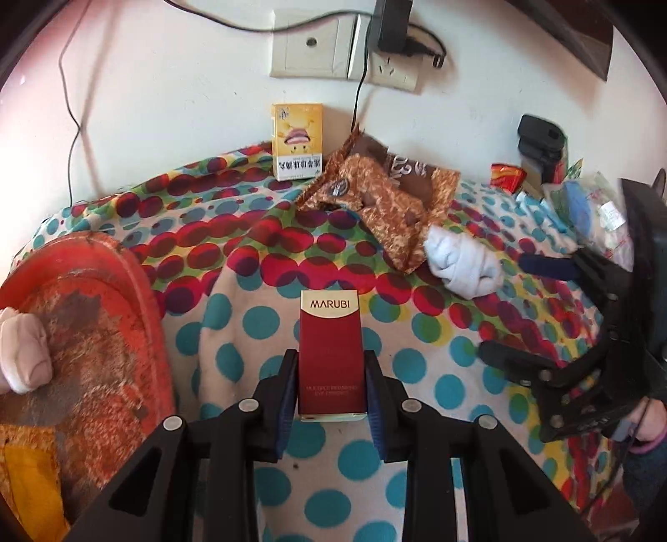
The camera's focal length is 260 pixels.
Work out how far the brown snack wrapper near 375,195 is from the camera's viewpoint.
It's roughly 17.9 cm from the lens.
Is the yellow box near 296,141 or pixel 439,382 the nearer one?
Pixel 439,382 sits closer.
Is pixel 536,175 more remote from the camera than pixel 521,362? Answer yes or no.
Yes.
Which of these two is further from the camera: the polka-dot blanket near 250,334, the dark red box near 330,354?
The polka-dot blanket, it's more distant.
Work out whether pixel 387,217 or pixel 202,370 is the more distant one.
Probably pixel 387,217.
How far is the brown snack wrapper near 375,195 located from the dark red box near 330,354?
It comes to 12.6 cm.
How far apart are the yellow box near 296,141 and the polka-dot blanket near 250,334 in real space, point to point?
~19.4 cm
